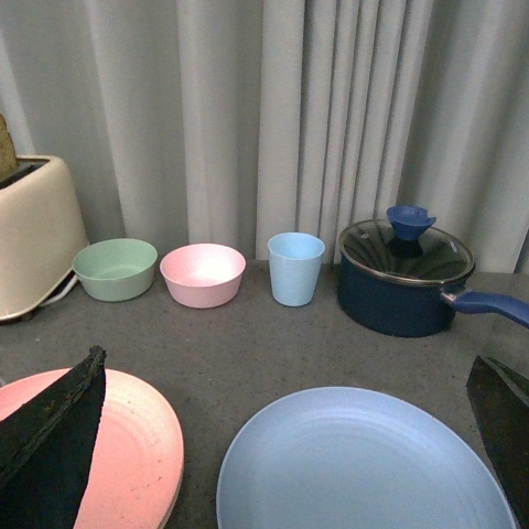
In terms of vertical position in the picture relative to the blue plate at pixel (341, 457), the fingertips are further up.
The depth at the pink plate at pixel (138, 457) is 37.8 cm.
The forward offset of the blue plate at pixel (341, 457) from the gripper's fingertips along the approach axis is 17.8 cm.
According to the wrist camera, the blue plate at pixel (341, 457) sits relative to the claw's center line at 27.0 cm down.
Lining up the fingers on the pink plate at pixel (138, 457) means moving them 10.3 cm to the left and 26.1 cm down.
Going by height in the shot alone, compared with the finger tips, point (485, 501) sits lower.
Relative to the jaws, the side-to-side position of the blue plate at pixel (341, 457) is 7.5 cm to the right.
